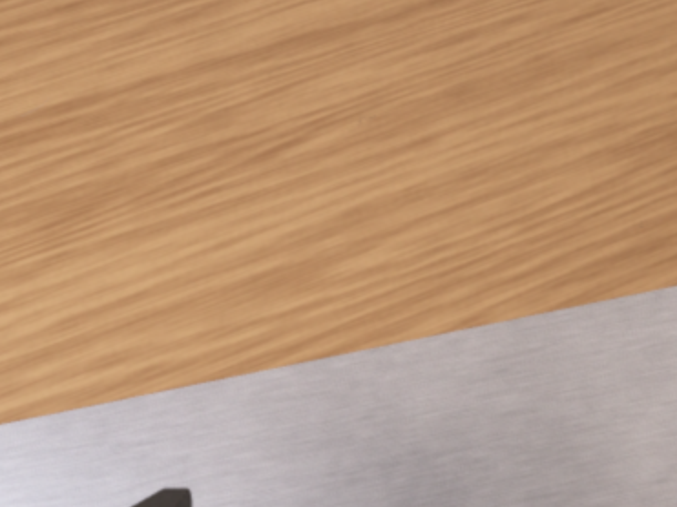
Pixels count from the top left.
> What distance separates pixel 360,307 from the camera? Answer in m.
0.269
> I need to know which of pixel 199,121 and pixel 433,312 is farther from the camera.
pixel 199,121
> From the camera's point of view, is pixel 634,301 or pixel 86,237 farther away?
pixel 86,237
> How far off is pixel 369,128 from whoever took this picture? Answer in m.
0.301
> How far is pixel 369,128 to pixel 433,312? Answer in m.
0.096
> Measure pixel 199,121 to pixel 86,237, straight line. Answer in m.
0.074
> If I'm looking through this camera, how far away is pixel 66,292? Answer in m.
0.291
